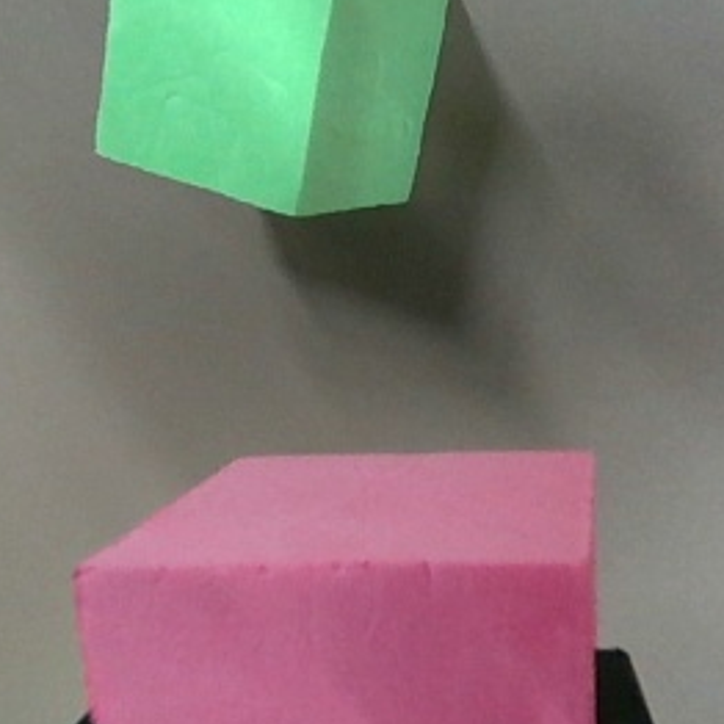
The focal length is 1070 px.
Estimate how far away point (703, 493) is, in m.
0.272
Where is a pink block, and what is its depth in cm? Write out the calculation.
Location: (341, 645)
Edge pixels: (92, 707), (592, 707)
Size in pixels = 592 - 92 = 500 px
Actual size ≈ 5.7 cm
Depth = focal length × actual size / size in pixels = 1070 × 5.7 / 500 = 12.2 cm
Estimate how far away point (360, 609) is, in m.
0.115
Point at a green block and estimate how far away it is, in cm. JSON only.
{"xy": [266, 56], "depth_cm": 23.6}
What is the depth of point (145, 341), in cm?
33.7
